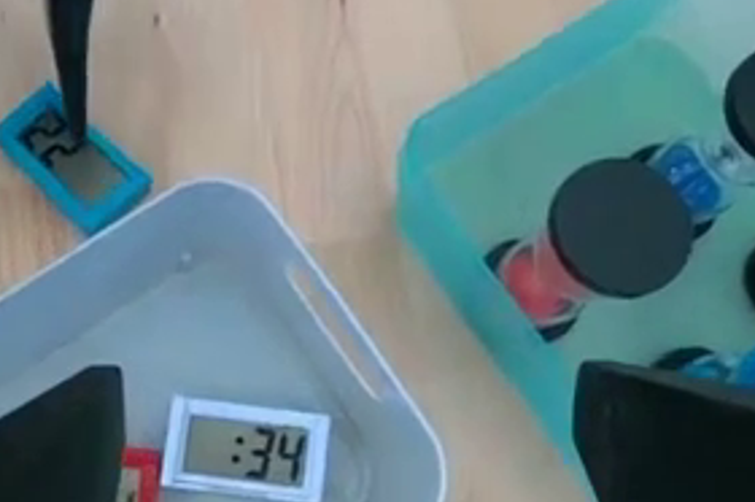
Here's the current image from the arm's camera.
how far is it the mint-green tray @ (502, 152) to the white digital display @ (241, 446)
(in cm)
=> 17.6 centimeters
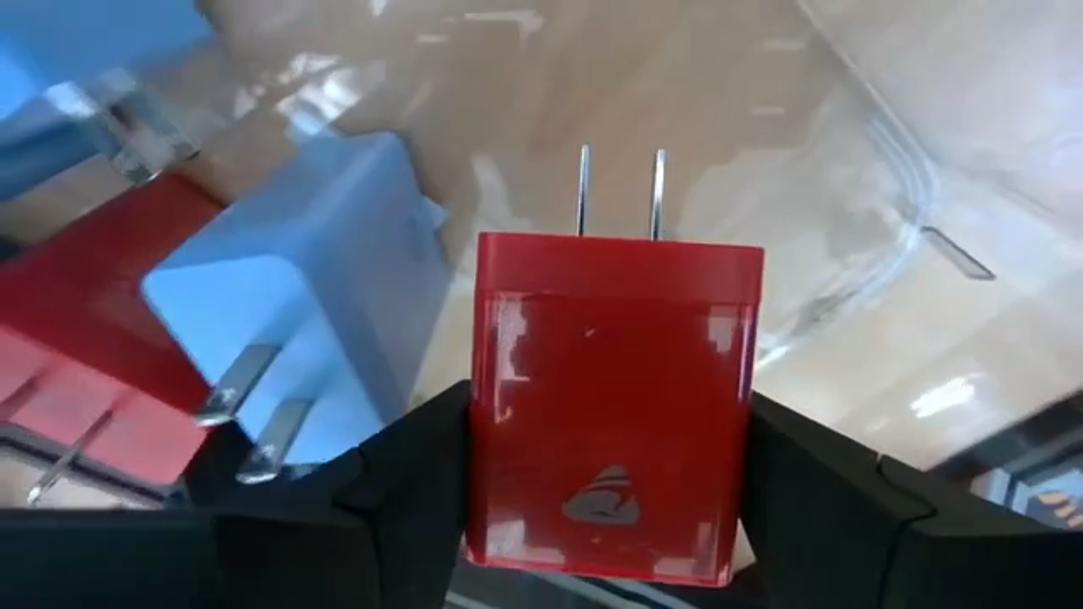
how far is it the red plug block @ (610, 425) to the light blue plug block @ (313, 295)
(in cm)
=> 5.0 centimeters
